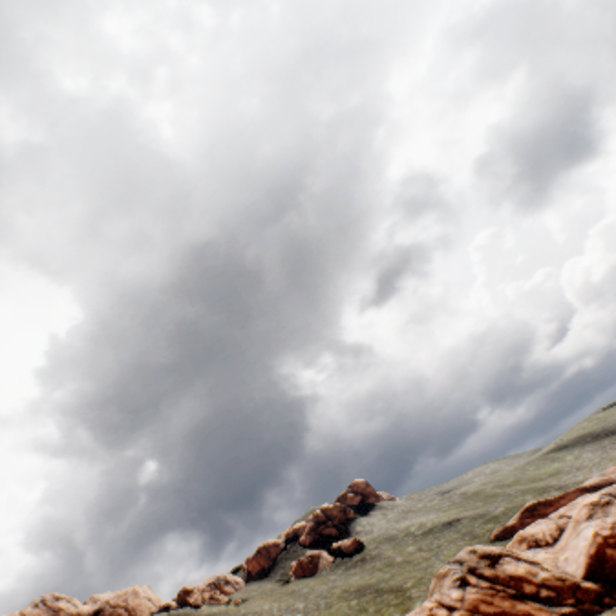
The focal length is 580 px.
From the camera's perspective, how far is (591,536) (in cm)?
5301

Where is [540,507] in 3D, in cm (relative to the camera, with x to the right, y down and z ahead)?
(2952, 2646, 7785)

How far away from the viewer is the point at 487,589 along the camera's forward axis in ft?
165

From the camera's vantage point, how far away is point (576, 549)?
2166 inches

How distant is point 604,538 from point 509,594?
1017 cm

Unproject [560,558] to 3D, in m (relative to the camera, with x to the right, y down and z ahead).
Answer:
(24.01, 24.73, 57.97)

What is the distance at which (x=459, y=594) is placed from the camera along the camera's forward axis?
1981 inches

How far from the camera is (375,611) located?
2631 inches

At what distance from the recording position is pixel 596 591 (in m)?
49.2

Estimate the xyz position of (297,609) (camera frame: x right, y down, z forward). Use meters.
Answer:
(-1.90, 41.56, 76.91)

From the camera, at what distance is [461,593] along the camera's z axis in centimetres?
5048

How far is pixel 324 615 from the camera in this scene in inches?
2811

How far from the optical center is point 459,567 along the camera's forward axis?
55151mm
